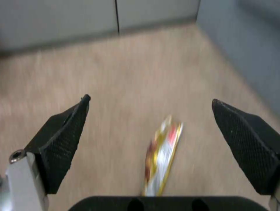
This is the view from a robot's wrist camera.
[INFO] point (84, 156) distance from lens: 34.2 cm
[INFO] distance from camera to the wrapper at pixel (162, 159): 31.8 cm
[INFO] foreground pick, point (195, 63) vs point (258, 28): Point (258, 28)
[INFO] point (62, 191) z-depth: 29.9 cm
